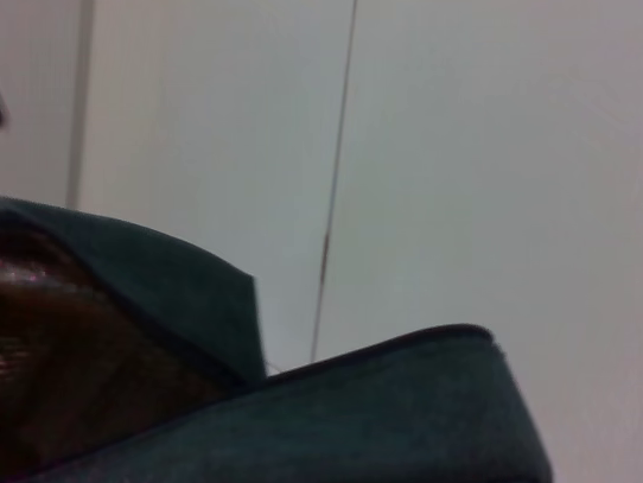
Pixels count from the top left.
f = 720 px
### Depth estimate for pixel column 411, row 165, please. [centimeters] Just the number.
52.8

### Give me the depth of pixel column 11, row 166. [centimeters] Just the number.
122.6

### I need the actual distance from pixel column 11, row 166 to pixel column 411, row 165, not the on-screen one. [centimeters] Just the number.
91.6

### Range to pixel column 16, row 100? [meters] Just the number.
1.195

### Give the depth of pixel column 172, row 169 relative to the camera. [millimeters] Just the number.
844

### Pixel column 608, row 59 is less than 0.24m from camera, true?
no

